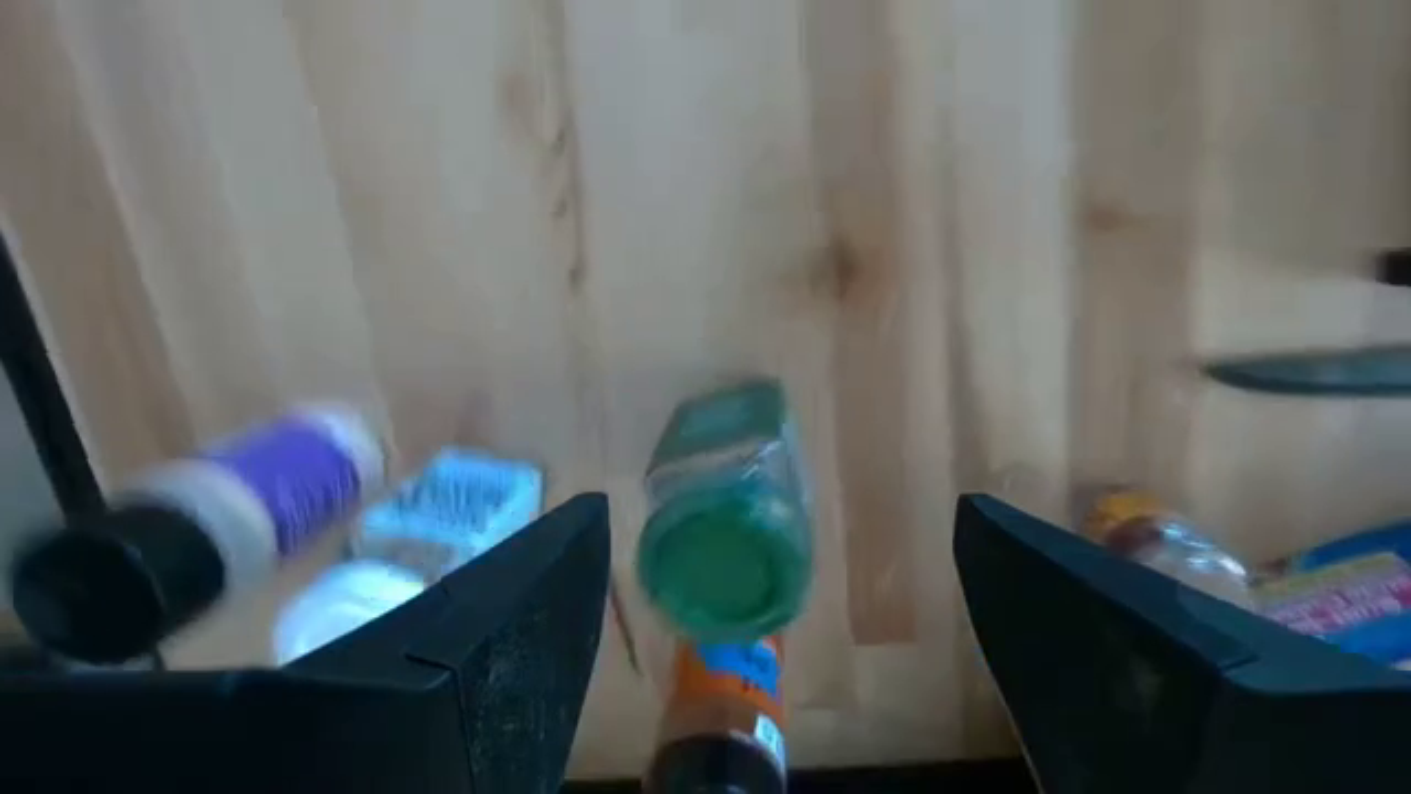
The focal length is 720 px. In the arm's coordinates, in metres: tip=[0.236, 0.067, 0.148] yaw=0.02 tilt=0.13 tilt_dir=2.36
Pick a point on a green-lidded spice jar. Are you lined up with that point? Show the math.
Green-lidded spice jar: at (728, 537)
Where the gripper would land: (787, 335)
Offset right in the picture ~ -0.014 m
Offset up in the picture ~ -0.034 m
Picture right, in the arm's axes = (cos(yaw), sin(yaw)) = (cos(0.02), sin(0.02)) = (1.000, 0.020)
Picture up, in the arm's axes = (-sin(yaw), cos(yaw)) = (-0.020, 1.000)
Move = offset right * picture right + offset up * picture up = -0.014 * (1.000, 0.020) + (-0.034) * (-0.020, 1.000) = (-0.013, -0.034) m
New position = tip + move = (0.236, 0.067) + (-0.013, -0.034) = (0.223, 0.033) m
Distance to move = sqrt((-0.013)**2 + (-0.034)**2) = 0.036 m
Lined up (within 0.02 m)? 0.036 >= 0.02, so no
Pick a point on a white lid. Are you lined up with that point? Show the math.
White lid: at (360, 587)
Where the gripper would land: (787, 335)
Offset right in the picture ~ -0.116 m
Offset up in the picture ~ -0.056 m
Picture right, in the arm's axes = (cos(yaw), sin(yaw)) = (cos(0.02), sin(0.02)) = (1.000, 0.020)
Picture up, in the arm's axes = (-sin(yaw), cos(yaw)) = (-0.020, 1.000)
Move = offset right * picture right + offset up * picture up = -0.116 * (1.000, 0.020) + (-0.056) * (-0.020, 1.000) = (-0.115, -0.058) m
New position = tip + move = (0.236, 0.067) + (-0.115, -0.058) = (0.121, 0.009) m
Distance to move = sqrt((-0.115)**2 + (-0.058)**2) = 0.129 m
Lined up (within 0.02 m)? 0.129 >= 0.02, so no
